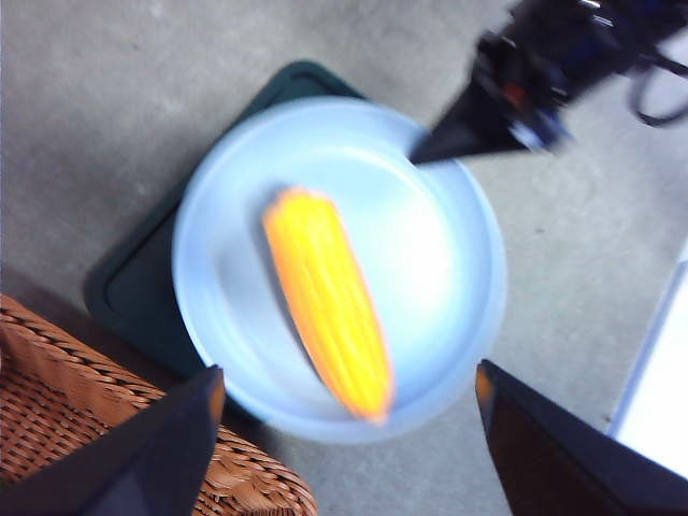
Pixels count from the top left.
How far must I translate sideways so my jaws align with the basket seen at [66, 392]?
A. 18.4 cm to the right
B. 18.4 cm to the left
B. 18.4 cm to the left
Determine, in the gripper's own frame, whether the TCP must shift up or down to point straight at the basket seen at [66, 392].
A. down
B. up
A. down
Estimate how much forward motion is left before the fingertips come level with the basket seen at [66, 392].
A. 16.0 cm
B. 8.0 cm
A. 16.0 cm
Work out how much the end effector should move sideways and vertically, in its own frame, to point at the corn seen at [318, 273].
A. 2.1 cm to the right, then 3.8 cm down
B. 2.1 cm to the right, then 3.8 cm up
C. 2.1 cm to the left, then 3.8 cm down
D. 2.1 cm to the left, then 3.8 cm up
C. 2.1 cm to the left, then 3.8 cm down
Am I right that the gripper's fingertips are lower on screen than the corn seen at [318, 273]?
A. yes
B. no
A. yes
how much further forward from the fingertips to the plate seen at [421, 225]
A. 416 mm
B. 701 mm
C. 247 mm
C. 247 mm
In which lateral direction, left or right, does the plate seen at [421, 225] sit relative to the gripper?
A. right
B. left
A. right
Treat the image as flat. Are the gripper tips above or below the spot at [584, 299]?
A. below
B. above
A. below
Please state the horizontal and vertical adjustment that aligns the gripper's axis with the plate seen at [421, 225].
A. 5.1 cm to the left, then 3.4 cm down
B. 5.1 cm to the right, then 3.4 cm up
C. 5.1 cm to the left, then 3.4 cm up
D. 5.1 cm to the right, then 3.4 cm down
D. 5.1 cm to the right, then 3.4 cm down
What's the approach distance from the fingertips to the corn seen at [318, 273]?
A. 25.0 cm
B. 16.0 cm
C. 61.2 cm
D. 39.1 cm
B. 16.0 cm
